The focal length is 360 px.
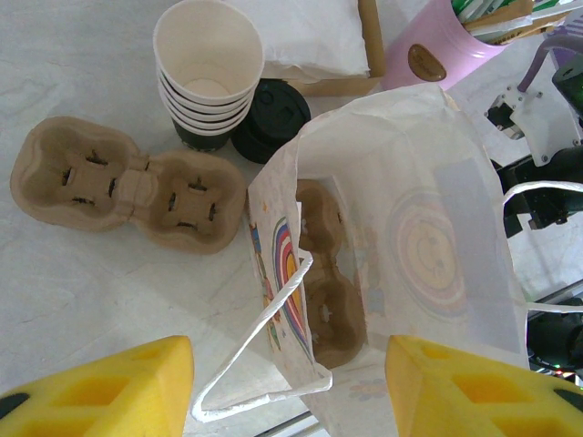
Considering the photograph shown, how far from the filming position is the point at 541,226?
0.310 metres

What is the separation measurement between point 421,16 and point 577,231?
1.468 feet

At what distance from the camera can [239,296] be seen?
43.7 cm

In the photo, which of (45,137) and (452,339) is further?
(45,137)

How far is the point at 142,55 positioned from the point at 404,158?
352mm

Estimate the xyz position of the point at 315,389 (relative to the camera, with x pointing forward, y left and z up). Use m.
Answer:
(0.175, -0.014, -0.083)

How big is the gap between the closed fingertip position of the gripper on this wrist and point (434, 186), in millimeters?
225

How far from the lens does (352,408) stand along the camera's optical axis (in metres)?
0.285

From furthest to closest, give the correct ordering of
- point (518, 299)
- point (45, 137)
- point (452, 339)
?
point (45, 137)
point (452, 339)
point (518, 299)

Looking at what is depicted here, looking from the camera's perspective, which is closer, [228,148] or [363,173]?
[363,173]

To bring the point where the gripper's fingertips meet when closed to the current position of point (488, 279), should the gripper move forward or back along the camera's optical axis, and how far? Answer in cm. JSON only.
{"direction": "forward", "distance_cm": 15.1}

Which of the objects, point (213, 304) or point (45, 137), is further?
point (213, 304)

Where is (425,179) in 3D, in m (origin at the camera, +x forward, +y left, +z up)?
(0.284, -0.111, 0.032)

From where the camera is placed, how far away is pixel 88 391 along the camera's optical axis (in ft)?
0.231

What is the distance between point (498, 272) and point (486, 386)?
0.193 metres

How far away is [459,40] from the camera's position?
39.4 cm

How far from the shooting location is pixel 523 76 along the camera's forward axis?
607 mm

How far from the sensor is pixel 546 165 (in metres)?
0.303

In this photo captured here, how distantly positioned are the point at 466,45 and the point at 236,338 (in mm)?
428

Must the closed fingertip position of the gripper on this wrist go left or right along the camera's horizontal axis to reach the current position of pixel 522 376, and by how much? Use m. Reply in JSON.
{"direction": "right", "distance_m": 0.044}

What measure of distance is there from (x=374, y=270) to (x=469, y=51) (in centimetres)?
27.0

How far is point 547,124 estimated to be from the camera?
305mm

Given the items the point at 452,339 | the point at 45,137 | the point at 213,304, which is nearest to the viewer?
the point at 452,339

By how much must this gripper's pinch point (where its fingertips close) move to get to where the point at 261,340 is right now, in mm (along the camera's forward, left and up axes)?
(344, 31, -112)

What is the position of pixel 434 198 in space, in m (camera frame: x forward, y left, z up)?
(0.281, -0.116, 0.017)

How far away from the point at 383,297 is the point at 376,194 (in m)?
0.112

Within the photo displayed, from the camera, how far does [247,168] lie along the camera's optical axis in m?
0.460
